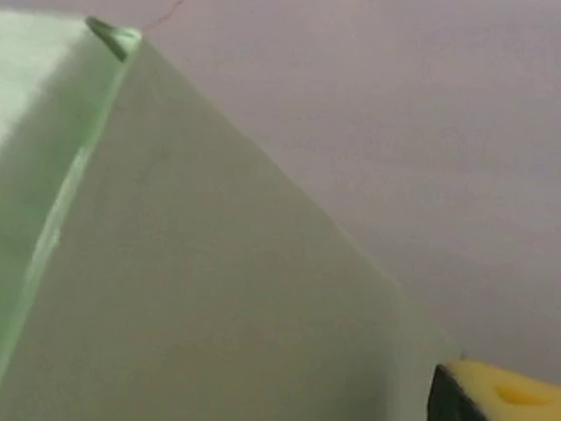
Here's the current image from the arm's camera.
> What's the spatial distance between pixel 318,109 and the box seen at 159,322? Write numbers in words.
one hundred millimetres
> Estimate how far from the lens the box seen at 159,322 is. Write numbers in words.
sixty-two millimetres
> Give me the range from the camera to pixel 324,271. Write numbers in words.
eighty-four millimetres
> For this photo, is pixel 31,120 or pixel 534,99 closer to the camera?
pixel 31,120
> Range to pixel 157,259? Write numbers in words.
sixty-two millimetres
